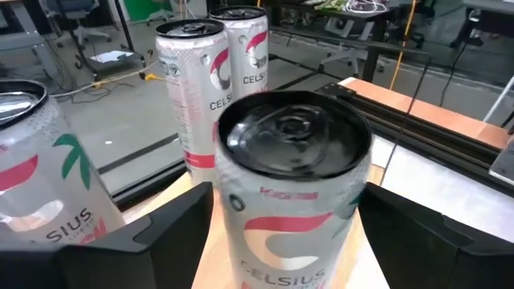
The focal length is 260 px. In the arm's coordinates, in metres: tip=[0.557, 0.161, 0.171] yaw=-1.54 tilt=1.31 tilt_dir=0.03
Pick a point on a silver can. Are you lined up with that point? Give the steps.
Silver can: pixel (243, 19)
Where the gripper would land if lowered straight down: (283, 192)
Offset right in the picture ≈ -0.026 m
Offset up in the picture ≈ 0.177 m
Picture right, in the arm's axes = (cos(yaw), sin(yaw)) = (cos(-1.54), sin(-1.54)) = (0.031, -1.000)
Picture up, in the arm's axes = (-sin(yaw), cos(yaw)) = (1.000, 0.031)
Move = offset right × picture right + offset up × picture up = -0.026 × (0.031, -1.000) + 0.177 × (1.000, 0.031) = (0.176, 0.031) m
New position = tip + move = (0.557, 0.161) + (0.176, 0.031) = (0.733, 0.192) m
Length of the move = √(0.176² + 0.031²) = 0.179 m
Lined up (within 0.02 m)? 0.179 ≥ 0.02, so no
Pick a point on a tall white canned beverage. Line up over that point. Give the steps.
Tall white canned beverage: pixel (191, 43)
Where the gripper would land if lowered straight down: (283, 192)
Offset right in the picture ≈ -0.060 m
Offset up in the picture ≈ 0.117 m
Picture right, in the arm's axes = (cos(yaw), sin(yaw)) = (cos(-1.54), sin(-1.54)) = (0.031, -1.000)
Picture up, in the arm's axes = (-sin(yaw), cos(yaw)) = (1.000, 0.031)
Move = offset right × picture right + offset up × picture up = -0.060 × (0.031, -1.000) + 0.117 × (1.000, 0.031) = (0.115, 0.064) m
New position = tip + move = (0.557, 0.161) + (0.115, 0.064) = (0.672, 0.225) m
Length of the move = √(0.115² + 0.064²) = 0.132 m
Lined up to begin with (within 0.02 m)? 0.132 ≥ 0.02, so no
